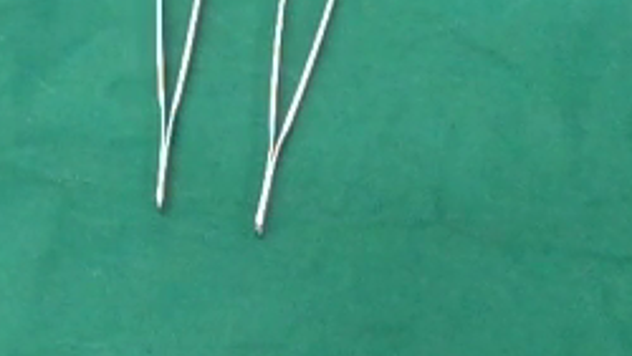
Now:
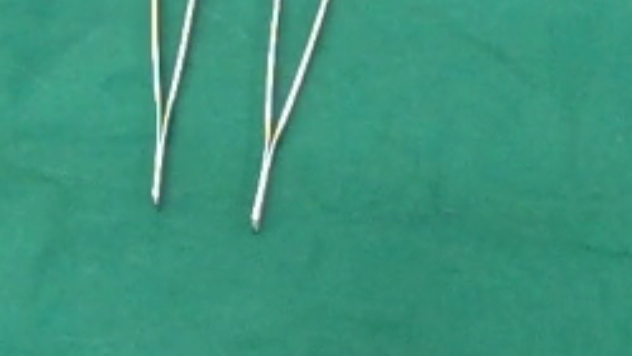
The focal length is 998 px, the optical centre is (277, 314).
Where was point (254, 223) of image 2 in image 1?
[257, 228]
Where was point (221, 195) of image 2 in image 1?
[225, 200]
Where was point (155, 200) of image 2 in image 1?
[159, 204]
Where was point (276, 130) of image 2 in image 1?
[280, 135]
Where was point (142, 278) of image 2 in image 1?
[146, 282]
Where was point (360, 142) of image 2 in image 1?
[363, 147]
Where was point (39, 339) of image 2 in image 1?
[42, 342]
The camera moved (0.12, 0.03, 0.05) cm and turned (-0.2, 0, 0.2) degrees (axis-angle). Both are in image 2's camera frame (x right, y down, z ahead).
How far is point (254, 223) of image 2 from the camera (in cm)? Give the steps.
In image 1: (257, 228)
Lens distortion: small
With the camera's turn undone = (257, 228) rotated by (0.2, 0, -0.2) degrees = (257, 225)
Shift in x = 257 - 254 = 3 px, too small to triangulate
Depth ≈ 34.5 cm
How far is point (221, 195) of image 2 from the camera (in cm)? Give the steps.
In image 1: (225, 200)
Lens distortion: small
With the camera's turn undone = (225, 200) rotated by (0.2, 0, -0.2) degrees = (225, 197)
Shift in x = 225 - 221 = 4 px, too small to triangulate
Depth ≈ 34.7 cm
